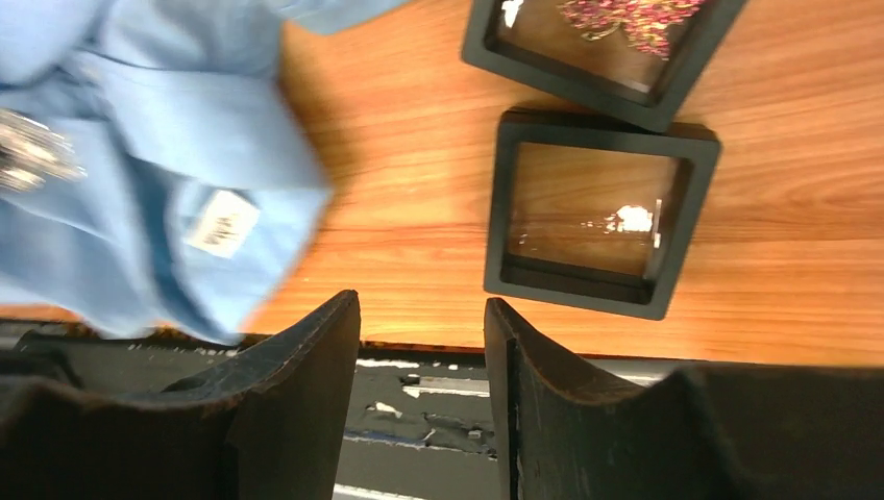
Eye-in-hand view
Query: Someone who gets it right says the white label at pixel (x=228, y=218) is on which side of the gripper in the camera view, left or right?
Result: left
Query: If a right-to-left scan line sweeps across the photo, does it pass the gripper before or after the white label at pixel (x=228, y=218)?
Result: before
